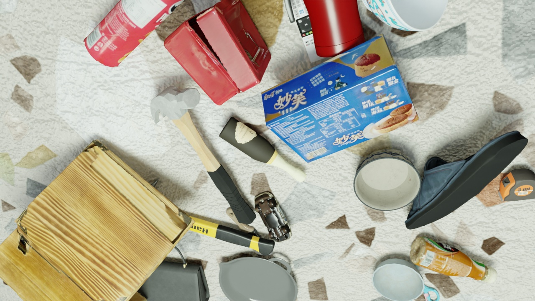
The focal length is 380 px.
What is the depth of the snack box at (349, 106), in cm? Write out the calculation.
Endpoints: (270, 130), (400, 73)
Real size: about 22.6 cm
Size in pixels = sqrt((400 - 270)^2 + (130 - 73)^2) = 142 px
Distance from the camera = focal length * real size / size in pixels = 380 * 22.6 / 142 = 60.5 cm
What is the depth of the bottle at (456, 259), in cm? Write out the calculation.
Endpoints: (411, 247), (496, 277)
Real size: about 18.4 cm
Size in pixels = sqrt((496 - 411)^2 + (277 - 247)^2) = 90 px
Distance from the camera = focal length * real size / size in pixels = 380 * 18.4 / 90 = 77.7 cm
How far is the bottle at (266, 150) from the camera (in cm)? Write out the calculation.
Endpoints: (224, 125), (305, 178)
Real size: about 18.5 cm
Size in pixels = sqrt((305 - 224)^2 + (178 - 125)^2) = 97 px
Distance from the camera = focal length * real size / size in pixels = 380 * 18.5 / 97 = 72.5 cm
